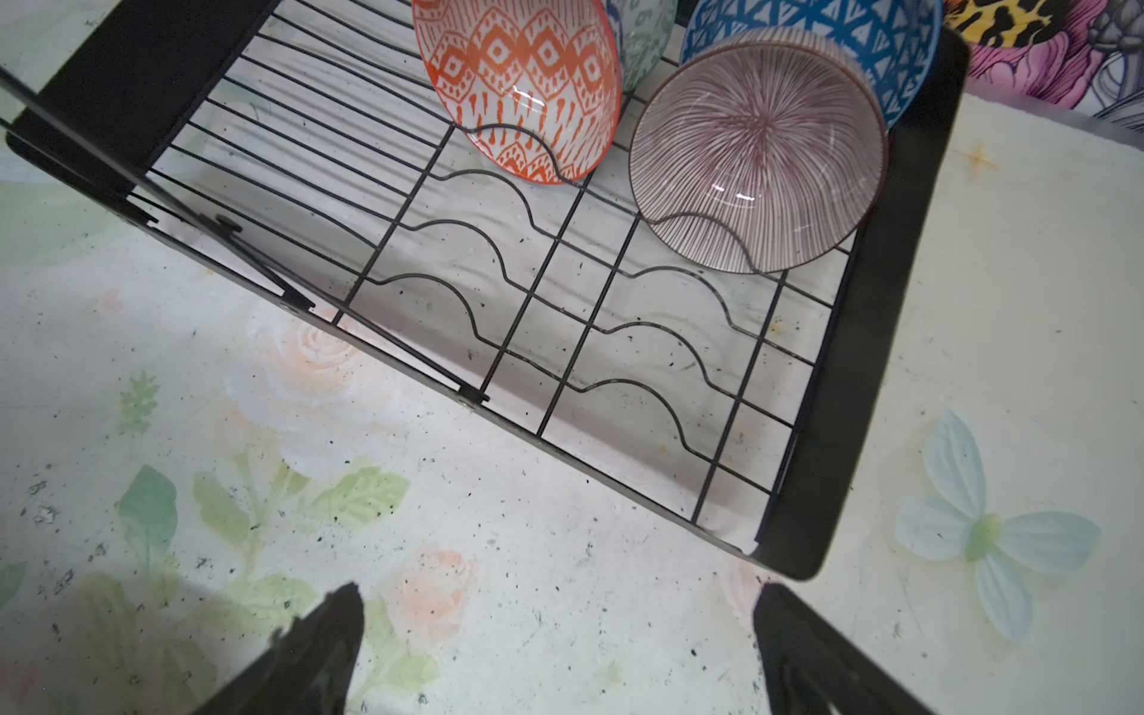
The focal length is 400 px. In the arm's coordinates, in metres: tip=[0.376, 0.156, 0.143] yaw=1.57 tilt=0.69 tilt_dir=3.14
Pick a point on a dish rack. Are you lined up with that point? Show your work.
Dish rack: pixel (252, 125)
Where the gripper would land if lowered straight down: (556, 532)
Gap right in the picture ~ -0.194 m
Gap up in the picture ~ 0.237 m
Picture right, in the arm's axes = (cos(yaw), sin(yaw)) = (cos(1.57), sin(1.57)) = (0.001, 1.000)
Picture up, in the arm's axes = (-sin(yaw), cos(yaw)) = (-1.000, 0.001)
Move = gap right * picture right + gap up * picture up = -0.194 * (0.001, 1.000) + 0.237 * (-1.000, 0.001) = (-0.237, -0.194) m
Target = tip + move = (0.376, 0.156) + (-0.237, -0.194) = (0.139, -0.038) m
Length of the move = sqrt((-0.237)**2 + (-0.194)**2) = 0.306 m
Lined up (within 0.02 m)? 0.306 >= 0.02, so no
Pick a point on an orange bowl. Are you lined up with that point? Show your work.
Orange bowl: pixel (522, 61)
Where the gripper would land if lowered straight down: (556, 532)
Gap right in the picture ~ -0.019 m
Gap up in the picture ~ 0.257 m
Picture right, in the arm's axes = (cos(yaw), sin(yaw)) = (cos(1.57), sin(1.57)) = (0.001, 1.000)
Picture up, in the arm's axes = (-sin(yaw), cos(yaw)) = (-1.000, 0.001)
Move = gap right * picture right + gap up * picture up = -0.019 * (0.001, 1.000) + 0.257 * (-1.000, 0.001) = (-0.257, -0.019) m
Target = tip + move = (0.376, 0.156) + (-0.257, -0.019) = (0.119, 0.137) m
Length of the move = sqrt((-0.257)**2 + (-0.019)**2) = 0.258 m
Lined up (within 0.02 m)? 0.258 >= 0.02, so no
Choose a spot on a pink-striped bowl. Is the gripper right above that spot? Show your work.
Pink-striped bowl: pixel (757, 165)
Where the gripper would land if lowered straight down: (556, 532)
Gap right in the picture ~ 0.116 m
Gap up in the picture ~ 0.190 m
Picture right, in the arm's axes = (cos(yaw), sin(yaw)) = (cos(1.57), sin(1.57)) = (0.001, 1.000)
Picture up, in the arm's axes = (-sin(yaw), cos(yaw)) = (-1.000, 0.001)
Move = gap right * picture right + gap up * picture up = 0.116 * (0.001, 1.000) + 0.190 * (-1.000, 0.001) = (-0.190, 0.116) m
Target = tip + move = (0.376, 0.156) + (-0.190, 0.116) = (0.186, 0.272) m
Length of the move = sqrt((-0.190)**2 + 0.116**2) = 0.223 m
Lined up (within 0.02 m)? 0.223 >= 0.02, so no
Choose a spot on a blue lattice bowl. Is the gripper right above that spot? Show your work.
Blue lattice bowl: pixel (883, 31)
Where the gripper would land if lowered straight down: (556, 532)
Gap right in the picture ~ 0.174 m
Gap up in the picture ~ 0.241 m
Picture right, in the arm's axes = (cos(yaw), sin(yaw)) = (cos(1.57), sin(1.57)) = (0.001, 1.000)
Picture up, in the arm's axes = (-sin(yaw), cos(yaw)) = (-1.000, 0.001)
Move = gap right * picture right + gap up * picture up = 0.174 * (0.001, 1.000) + 0.241 * (-1.000, 0.001) = (-0.241, 0.174) m
Target = tip + move = (0.376, 0.156) + (-0.241, 0.174) = (0.135, 0.330) m
Length of the move = sqrt((-0.241)**2 + 0.174**2) = 0.297 m
Lined up (within 0.02 m)? 0.297 >= 0.02, so no
